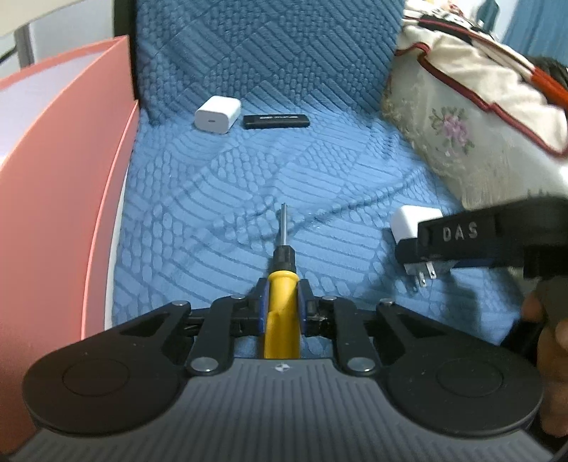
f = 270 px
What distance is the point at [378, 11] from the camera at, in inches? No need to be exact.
Approx. 10 in.
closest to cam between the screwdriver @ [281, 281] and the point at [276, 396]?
The point at [276, 396].
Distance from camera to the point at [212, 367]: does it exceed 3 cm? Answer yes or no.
Yes.
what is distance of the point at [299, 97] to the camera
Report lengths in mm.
Approx. 344 mm.
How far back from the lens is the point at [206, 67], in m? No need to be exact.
Approx. 0.27 m.
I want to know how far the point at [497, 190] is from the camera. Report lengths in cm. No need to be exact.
Approx. 22 cm.
